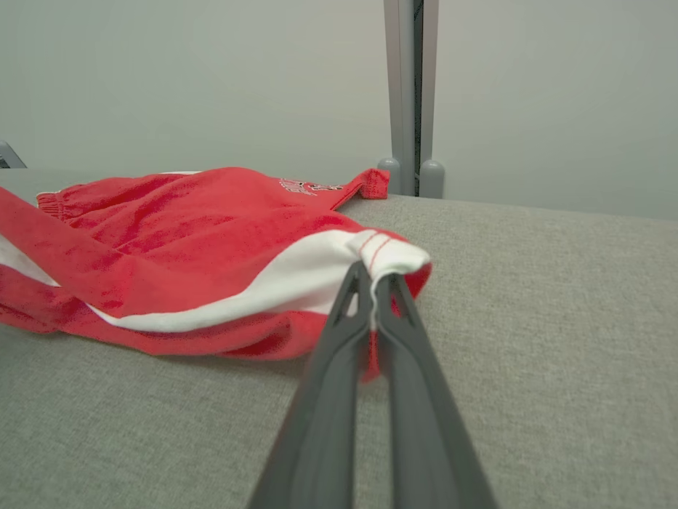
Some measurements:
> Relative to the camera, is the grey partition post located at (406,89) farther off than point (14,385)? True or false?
True
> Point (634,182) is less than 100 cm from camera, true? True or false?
True
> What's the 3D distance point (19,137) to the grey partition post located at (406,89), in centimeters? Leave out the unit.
94.6
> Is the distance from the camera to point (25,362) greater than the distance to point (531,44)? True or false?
False
